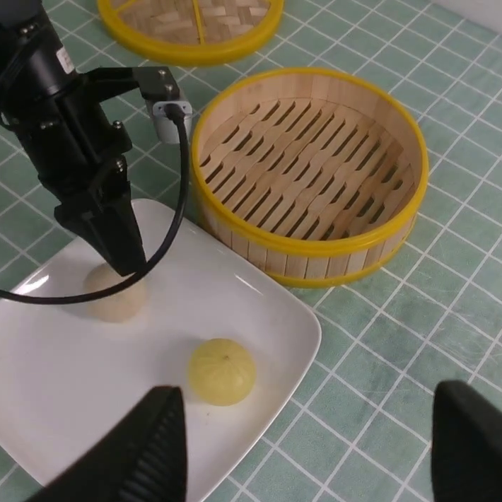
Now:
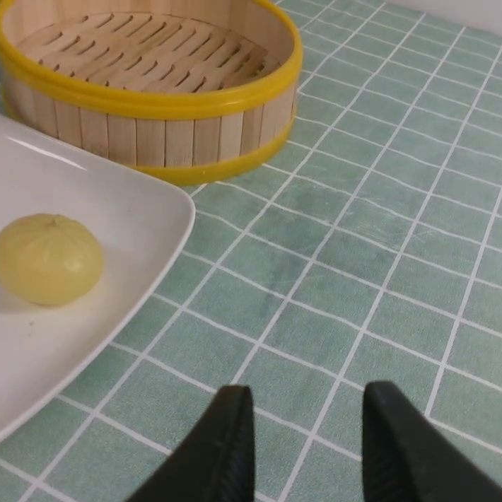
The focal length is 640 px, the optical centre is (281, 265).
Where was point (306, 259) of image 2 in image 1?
[399, 372]
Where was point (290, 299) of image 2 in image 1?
[381, 409]
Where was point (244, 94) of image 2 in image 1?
[371, 240]
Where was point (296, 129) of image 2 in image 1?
[415, 227]
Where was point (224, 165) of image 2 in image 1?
[349, 277]
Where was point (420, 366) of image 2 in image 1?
hidden
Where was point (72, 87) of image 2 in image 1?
[246, 229]
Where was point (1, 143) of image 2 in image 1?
[191, 245]
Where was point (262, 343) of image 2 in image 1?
[355, 446]
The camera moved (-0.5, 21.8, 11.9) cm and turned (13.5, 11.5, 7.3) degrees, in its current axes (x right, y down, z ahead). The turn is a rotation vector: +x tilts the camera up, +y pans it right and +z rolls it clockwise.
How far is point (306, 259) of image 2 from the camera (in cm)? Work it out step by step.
Same point in image 1: (399, 372)
Lens distortion: small
With the camera's turn undone = (399, 372) rotated by (-13.5, -11.5, -7.3) degrees = (296, 524)
Disparity in y = 524 - 259 = 265 px
Pixels from centre = 524 - 265 = 259 px
Depth = (focal length × move down - pixels from centre × move ahead) / disparity = (640 × 21.8 - 259 × 11.9) / 265 = (13952 - 3082.1) / 265 = 10869.9 / 265 = 41.0 cm
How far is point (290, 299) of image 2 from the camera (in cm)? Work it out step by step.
Same point in image 1: (381, 409)
Lens distortion: small
With the camera's turn undone = (381, 409) rotated by (-13.5, -11.5, -7.3) degrees = (283, 569)
Disparity in y = 569 - 299 = 270 px
Pixels from centre = 569 - 265 = 304 px
Depth = (focal length × move down - pixels from centre × move ahead) / disparity = (640 × 21.8 - 304 × 11.9) / 270 = (13952 - 3617.6) / 270 = 10334.4 / 270 = 38.3 cm
